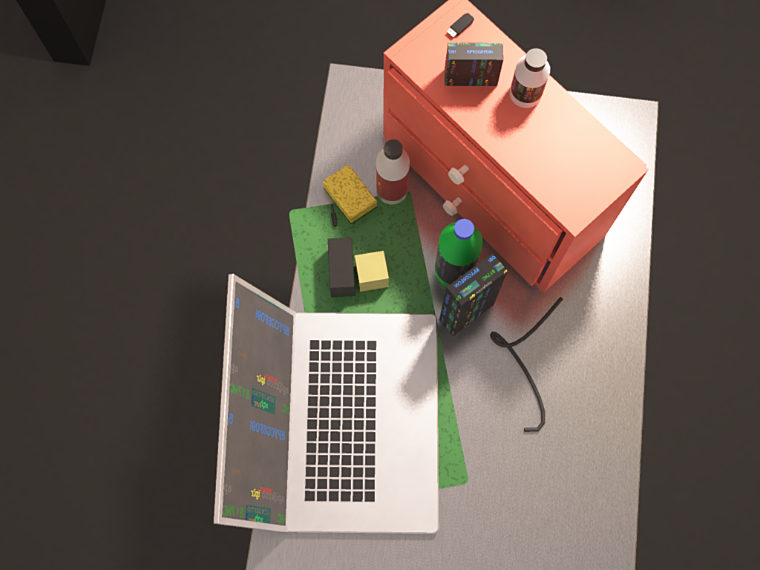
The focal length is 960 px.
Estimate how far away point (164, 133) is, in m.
2.670
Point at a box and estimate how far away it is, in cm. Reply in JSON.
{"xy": [341, 267], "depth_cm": 160.3}
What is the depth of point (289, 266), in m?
2.554
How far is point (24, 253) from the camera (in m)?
2.565
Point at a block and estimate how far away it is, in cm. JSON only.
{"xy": [372, 271], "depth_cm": 160.5}
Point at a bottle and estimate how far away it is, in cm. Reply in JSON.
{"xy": [457, 251], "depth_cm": 150.3}
